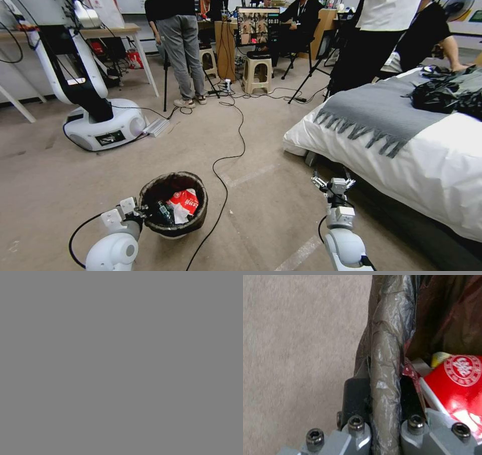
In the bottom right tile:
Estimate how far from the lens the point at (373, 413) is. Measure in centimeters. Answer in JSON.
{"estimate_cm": 10.9}
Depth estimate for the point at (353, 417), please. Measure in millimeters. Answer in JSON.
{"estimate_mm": 106}
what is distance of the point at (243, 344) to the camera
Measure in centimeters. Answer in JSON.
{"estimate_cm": 41.3}
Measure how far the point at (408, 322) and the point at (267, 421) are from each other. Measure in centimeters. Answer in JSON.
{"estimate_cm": 33.9}
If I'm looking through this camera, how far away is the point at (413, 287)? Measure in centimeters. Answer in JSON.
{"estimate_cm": 12.6}
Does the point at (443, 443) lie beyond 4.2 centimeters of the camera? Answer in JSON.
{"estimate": true}
